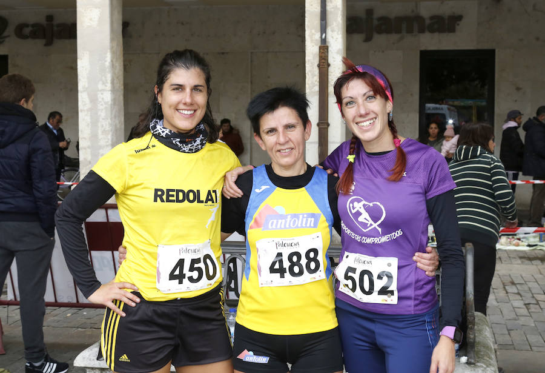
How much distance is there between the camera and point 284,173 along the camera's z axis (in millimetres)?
2662

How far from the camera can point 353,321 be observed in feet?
8.25

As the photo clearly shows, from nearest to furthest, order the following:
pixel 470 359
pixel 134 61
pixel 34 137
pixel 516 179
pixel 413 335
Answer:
pixel 413 335 < pixel 470 359 < pixel 34 137 < pixel 516 179 < pixel 134 61

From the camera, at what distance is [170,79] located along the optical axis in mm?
2637

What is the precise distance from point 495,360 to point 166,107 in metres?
2.27

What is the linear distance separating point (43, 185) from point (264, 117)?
2490mm

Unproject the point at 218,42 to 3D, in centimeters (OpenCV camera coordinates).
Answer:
(-131, -352, 1448)

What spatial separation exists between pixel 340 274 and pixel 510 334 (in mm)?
3719

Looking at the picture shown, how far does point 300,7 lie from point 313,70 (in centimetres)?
639

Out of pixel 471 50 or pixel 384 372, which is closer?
pixel 384 372

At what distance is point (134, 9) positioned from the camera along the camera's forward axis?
1471 cm

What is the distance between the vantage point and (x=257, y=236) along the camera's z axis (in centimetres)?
256

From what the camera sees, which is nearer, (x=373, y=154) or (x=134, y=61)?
(x=373, y=154)

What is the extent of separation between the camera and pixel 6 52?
15438mm

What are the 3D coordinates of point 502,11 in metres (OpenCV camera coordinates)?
(5.14, -3.90, 13.28)

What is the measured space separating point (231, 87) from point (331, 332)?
12412 millimetres

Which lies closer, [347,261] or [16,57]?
[347,261]

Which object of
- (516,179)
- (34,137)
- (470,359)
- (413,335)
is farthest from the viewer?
(516,179)

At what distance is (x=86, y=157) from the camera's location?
27.6 feet

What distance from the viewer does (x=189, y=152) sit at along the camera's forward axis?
2650 millimetres

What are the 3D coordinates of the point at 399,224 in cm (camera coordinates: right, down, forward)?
(52, 15, 242)

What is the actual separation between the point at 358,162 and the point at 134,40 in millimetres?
13232

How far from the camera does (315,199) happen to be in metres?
2.61
